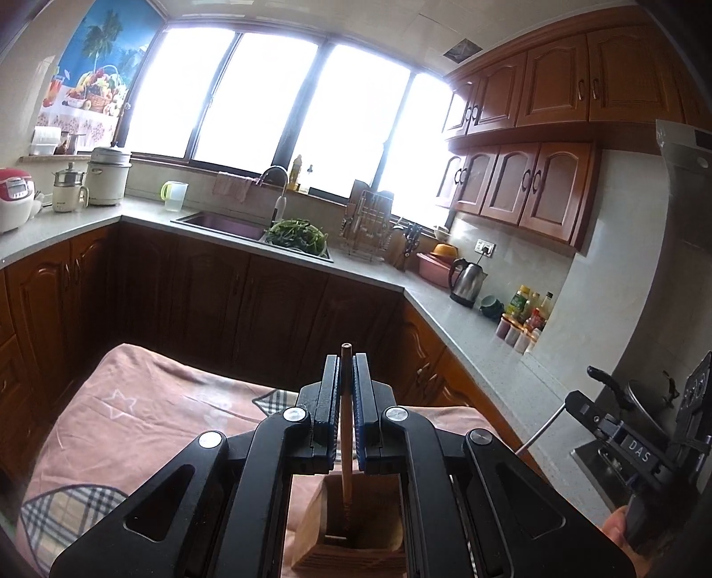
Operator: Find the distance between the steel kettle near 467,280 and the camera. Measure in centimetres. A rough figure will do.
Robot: 135 centimetres.
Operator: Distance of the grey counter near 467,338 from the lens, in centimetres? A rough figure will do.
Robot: 89 centimetres.
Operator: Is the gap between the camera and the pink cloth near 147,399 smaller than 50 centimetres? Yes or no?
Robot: Yes.
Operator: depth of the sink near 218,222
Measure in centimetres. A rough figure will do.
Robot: 141 centimetres.
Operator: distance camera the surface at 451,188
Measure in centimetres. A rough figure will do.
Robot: 154 centimetres.
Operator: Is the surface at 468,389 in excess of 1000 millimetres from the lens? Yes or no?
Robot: No.
